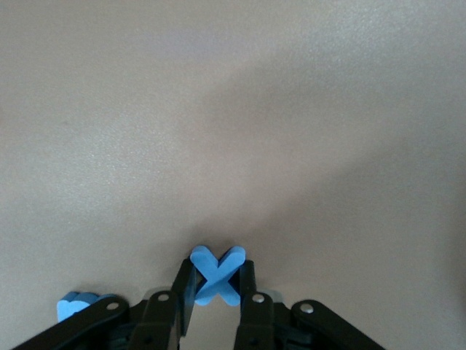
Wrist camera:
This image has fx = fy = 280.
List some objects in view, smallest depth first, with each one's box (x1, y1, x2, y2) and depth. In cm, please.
1. blue foam piece: [190, 246, 245, 306], 14.8 cm
2. blue foam piece: [57, 292, 111, 322], 15.6 cm

